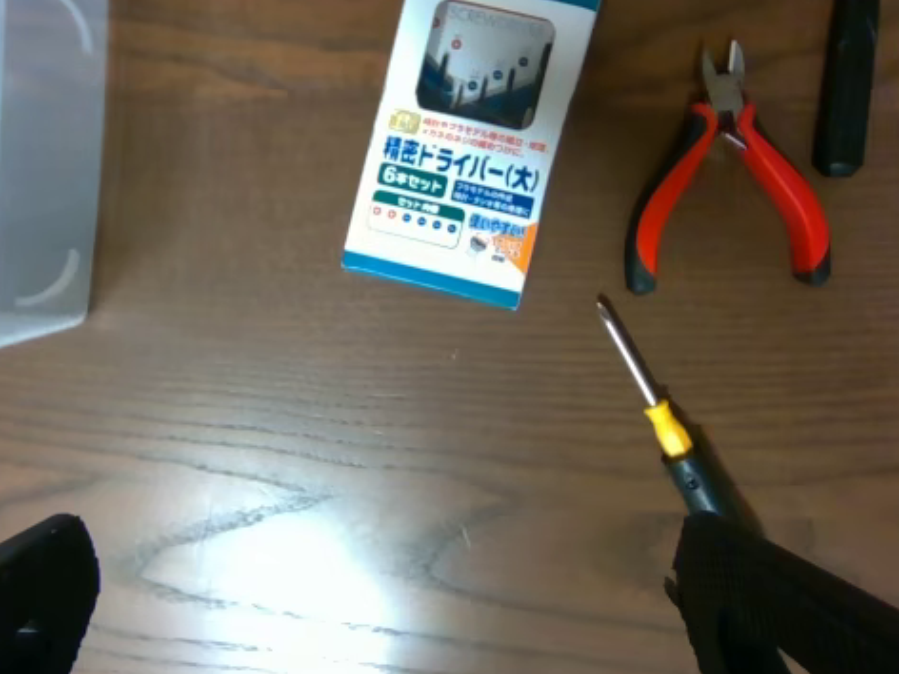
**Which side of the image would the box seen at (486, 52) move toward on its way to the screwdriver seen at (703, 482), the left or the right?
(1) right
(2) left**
1

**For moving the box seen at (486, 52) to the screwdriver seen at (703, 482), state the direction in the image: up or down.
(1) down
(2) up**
1

